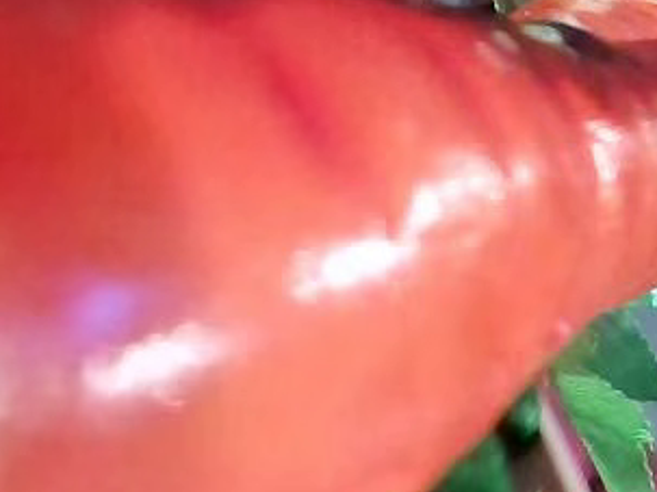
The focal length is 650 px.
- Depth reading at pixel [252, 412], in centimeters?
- roughly 7.3 cm
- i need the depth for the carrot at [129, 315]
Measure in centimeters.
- roughly 6.7 cm
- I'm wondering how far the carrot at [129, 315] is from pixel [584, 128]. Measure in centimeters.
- roughly 6.2 cm
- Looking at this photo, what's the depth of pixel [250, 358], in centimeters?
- roughly 7.2 cm
